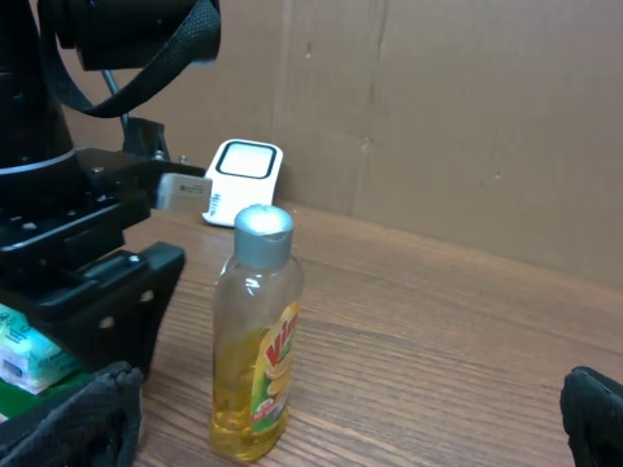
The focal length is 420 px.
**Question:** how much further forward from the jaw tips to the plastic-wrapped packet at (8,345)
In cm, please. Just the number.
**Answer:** 7.2

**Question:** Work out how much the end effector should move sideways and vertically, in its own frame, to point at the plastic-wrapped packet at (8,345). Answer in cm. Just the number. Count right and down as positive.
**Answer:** (-15.5, 5.0)

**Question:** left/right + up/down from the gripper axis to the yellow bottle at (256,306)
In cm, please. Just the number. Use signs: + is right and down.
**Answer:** (-5.6, 5.7)

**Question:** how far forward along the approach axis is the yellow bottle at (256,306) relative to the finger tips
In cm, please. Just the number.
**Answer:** 11.3

